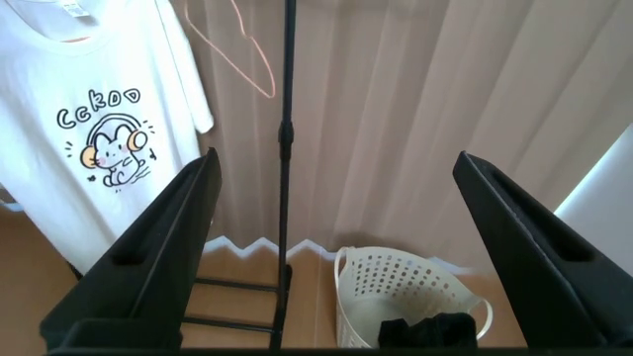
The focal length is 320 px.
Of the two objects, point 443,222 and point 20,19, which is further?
point 443,222

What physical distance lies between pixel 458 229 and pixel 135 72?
4.121 feet

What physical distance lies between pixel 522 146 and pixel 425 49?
486 millimetres

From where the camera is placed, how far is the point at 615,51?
805 mm

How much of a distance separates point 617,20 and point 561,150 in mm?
401

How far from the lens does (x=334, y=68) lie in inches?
36.00

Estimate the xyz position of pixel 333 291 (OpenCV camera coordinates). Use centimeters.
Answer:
(7.5, 46.7, 133.0)

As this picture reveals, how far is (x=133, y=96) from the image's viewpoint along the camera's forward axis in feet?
2.382

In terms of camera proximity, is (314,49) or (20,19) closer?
(20,19)

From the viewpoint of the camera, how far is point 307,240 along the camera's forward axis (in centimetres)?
146.1

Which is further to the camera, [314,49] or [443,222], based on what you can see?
[443,222]

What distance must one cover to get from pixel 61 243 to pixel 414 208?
1.099m

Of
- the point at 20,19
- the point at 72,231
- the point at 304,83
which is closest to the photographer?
the point at 20,19

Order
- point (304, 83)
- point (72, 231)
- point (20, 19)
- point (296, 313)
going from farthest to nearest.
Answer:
point (296, 313) → point (304, 83) → point (72, 231) → point (20, 19)

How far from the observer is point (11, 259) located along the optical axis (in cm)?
130.1

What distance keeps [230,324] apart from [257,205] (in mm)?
461

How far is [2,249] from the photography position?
4.356 ft

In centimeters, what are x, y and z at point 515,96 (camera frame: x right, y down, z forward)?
(57.1, -23.8, 90.1)

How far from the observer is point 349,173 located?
1.117 metres

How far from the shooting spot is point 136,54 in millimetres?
697

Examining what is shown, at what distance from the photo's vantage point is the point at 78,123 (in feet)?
2.137

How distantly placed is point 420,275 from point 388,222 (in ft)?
0.795

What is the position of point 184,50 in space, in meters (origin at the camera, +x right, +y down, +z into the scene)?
(-0.320, -0.314, 0.768)
